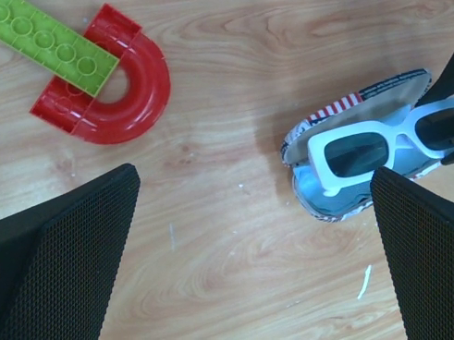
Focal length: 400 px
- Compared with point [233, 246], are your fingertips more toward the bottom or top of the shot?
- The fingertips are nearer the top of the shot than point [233, 246].
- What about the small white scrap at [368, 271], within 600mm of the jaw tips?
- Yes
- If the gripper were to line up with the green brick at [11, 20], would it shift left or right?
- I'm going with left.
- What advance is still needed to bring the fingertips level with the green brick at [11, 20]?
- Roughly 0.138m.
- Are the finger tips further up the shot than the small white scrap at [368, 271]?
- Yes.
